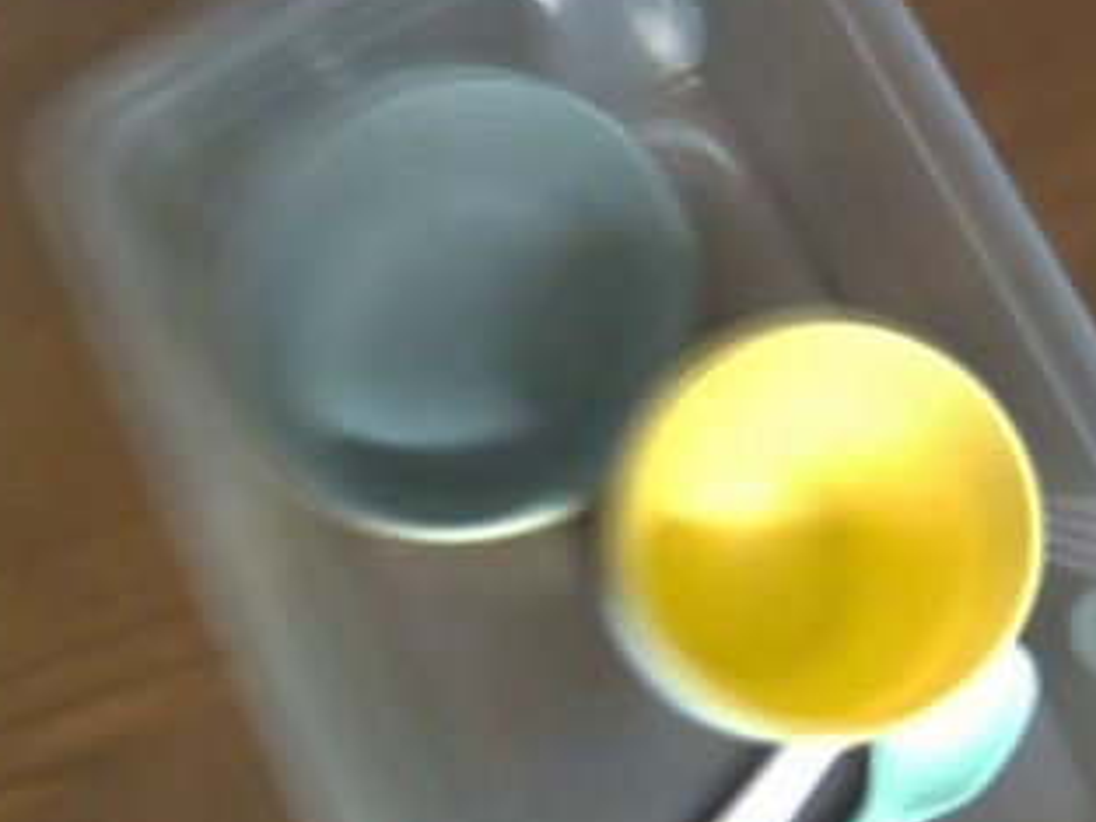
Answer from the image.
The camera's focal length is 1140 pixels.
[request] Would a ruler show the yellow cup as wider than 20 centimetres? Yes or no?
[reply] no
